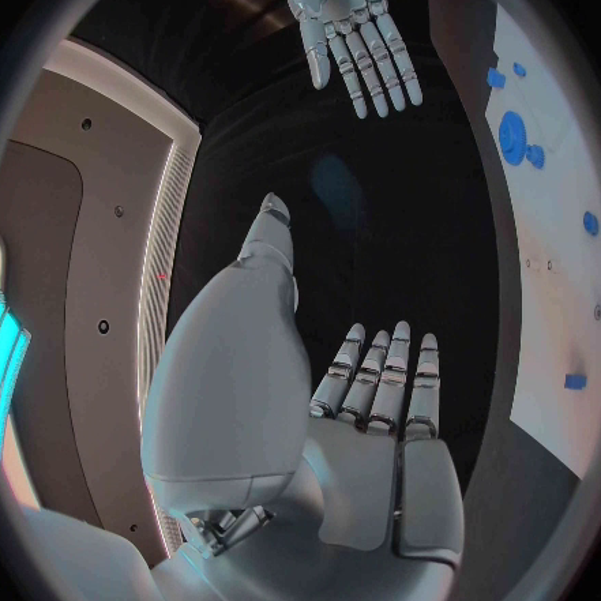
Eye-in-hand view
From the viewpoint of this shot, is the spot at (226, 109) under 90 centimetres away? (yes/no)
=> no
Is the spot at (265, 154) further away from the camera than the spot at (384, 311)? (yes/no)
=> yes
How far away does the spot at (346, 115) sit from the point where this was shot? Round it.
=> approx. 63 centimetres
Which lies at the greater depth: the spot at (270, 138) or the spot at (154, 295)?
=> the spot at (154, 295)
